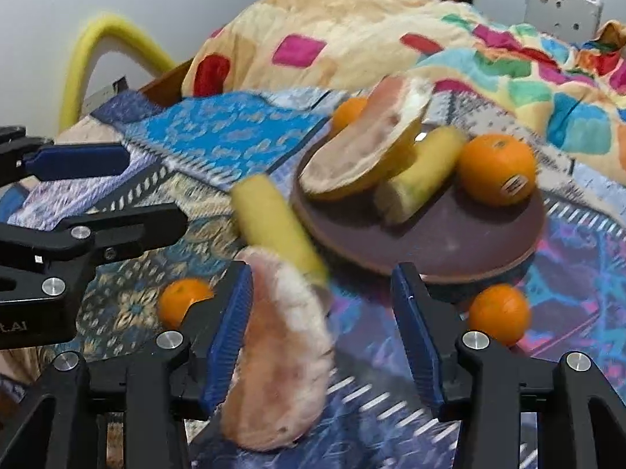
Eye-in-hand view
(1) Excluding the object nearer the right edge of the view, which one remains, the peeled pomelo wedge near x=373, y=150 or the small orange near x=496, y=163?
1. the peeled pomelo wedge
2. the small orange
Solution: 1. the peeled pomelo wedge
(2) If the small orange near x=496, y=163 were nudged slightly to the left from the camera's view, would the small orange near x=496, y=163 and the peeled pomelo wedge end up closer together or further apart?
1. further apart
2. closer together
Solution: 2. closer together
